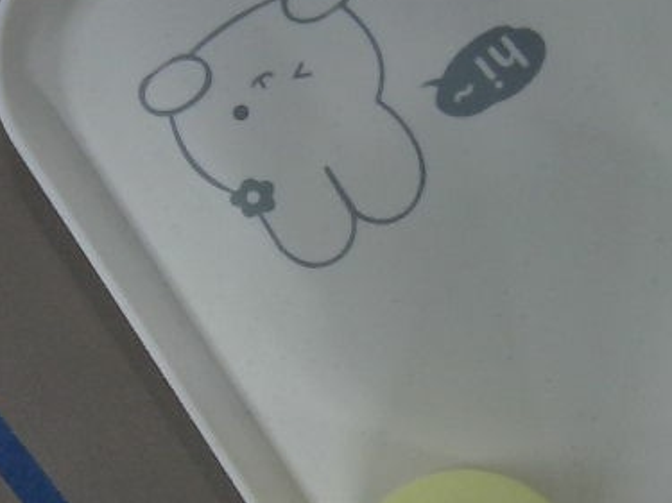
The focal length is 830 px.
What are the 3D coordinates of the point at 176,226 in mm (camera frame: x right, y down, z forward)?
(-39, -6, 204)

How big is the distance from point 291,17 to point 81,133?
0.058 meters

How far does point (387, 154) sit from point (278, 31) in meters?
0.039

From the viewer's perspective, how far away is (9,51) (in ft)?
0.634

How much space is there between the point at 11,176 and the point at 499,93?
0.121 m

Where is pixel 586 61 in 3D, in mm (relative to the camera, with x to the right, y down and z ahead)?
(59, -45, 202)

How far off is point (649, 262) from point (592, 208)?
19mm

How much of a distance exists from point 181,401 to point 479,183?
92 mm

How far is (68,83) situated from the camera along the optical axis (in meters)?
0.200

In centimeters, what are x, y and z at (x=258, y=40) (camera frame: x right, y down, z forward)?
(-1.9, -5.1, 20.1)

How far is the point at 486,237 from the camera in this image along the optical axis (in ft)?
0.673

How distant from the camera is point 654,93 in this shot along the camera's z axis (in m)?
0.203

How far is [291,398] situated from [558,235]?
0.076 meters

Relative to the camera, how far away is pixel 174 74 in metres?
0.201

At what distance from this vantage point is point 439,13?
0.659ft

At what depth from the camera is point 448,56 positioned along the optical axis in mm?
202

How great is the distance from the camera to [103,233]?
200 mm

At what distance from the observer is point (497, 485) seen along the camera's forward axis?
195mm
